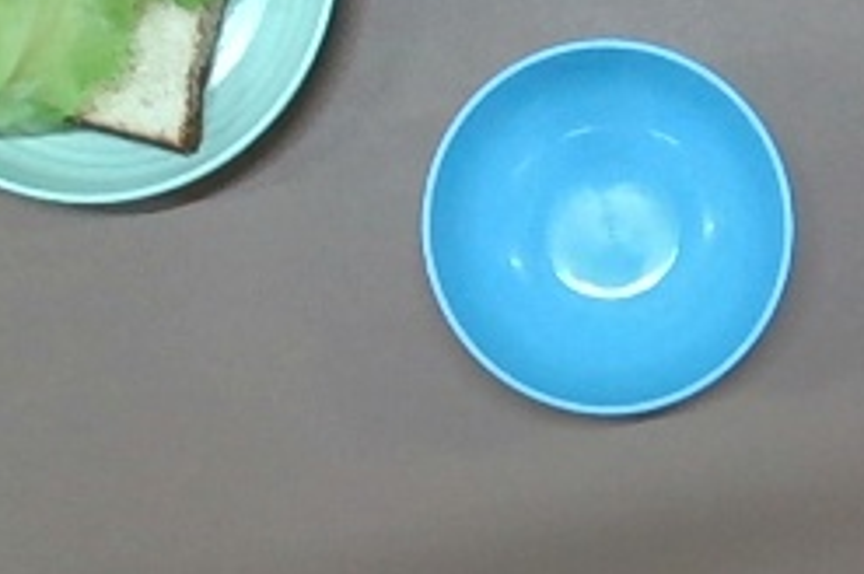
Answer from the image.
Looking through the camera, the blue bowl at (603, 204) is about 529 mm away.
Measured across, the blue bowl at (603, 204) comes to 135 mm.
